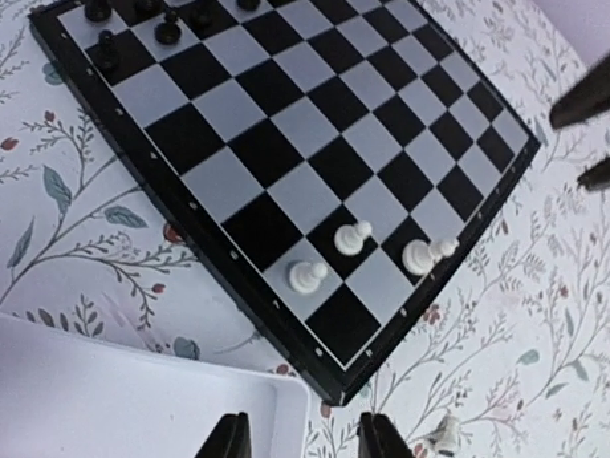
### How far is it from pixel x=182, y=397 over to pixel x=218, y=23?
A. 30.6 centimeters
B. 43.5 centimeters
C. 21.6 centimeters
D. 61.7 centimeters
C. 21.6 centimeters

### dist pixel x=113, y=170 to pixel x=165, y=86?
A. 11.9 centimeters
B. 5.4 centimeters
C. 8.0 centimeters
B. 5.4 centimeters

### depth check: pixel x=218, y=23 beyond pixel x=557, y=39?
A. No
B. Yes
A. No

### Distance, pixel x=147, y=109 to pixel x=557, y=39?
A. 27.2 centimeters
B. 14.7 centimeters
C. 93.2 centimeters
D. 50.4 centimeters
D. 50.4 centimeters

